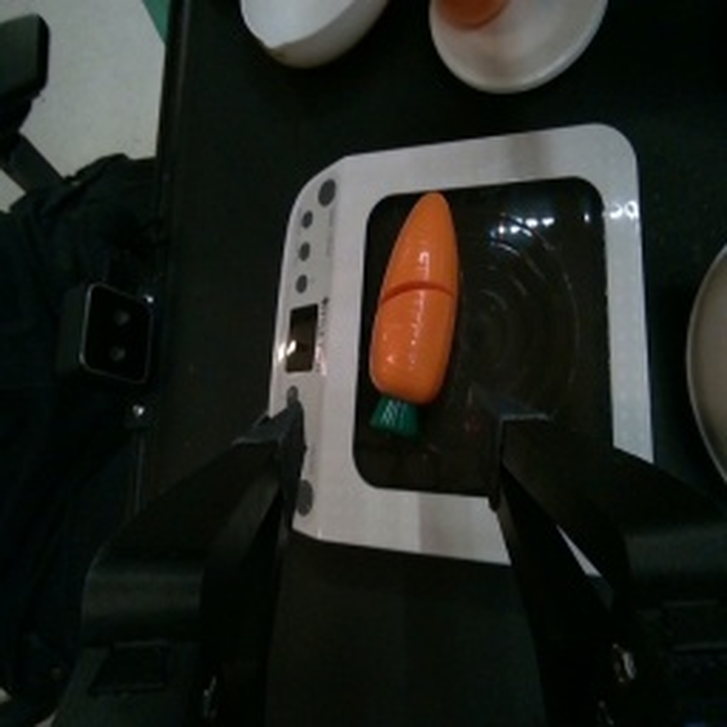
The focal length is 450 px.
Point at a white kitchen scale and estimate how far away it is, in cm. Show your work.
Pixel: (552, 305)
Opposite edges: (274, 358), (645, 338)
Span in the image = √((645 - 274)² + (358 - 338)²) = 372 px
Physical span ≈ 18.6 cm
Depth = focal length · physical span / span in the image = 450 · 18.6 / 372 = 22.5 cm
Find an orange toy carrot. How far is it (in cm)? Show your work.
Pixel: (418, 302)
Opposite edges: (377, 306), (453, 320)
Span in the image = √((453 - 377)² + (320 - 306)²) = 77 px
Physical span ≈ 3.5 cm
Depth = focal length · physical span / span in the image = 450 · 3.5 / 77 = 20.5 cm
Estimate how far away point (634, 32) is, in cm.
24.9
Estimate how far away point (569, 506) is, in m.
0.087
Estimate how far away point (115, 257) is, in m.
0.308
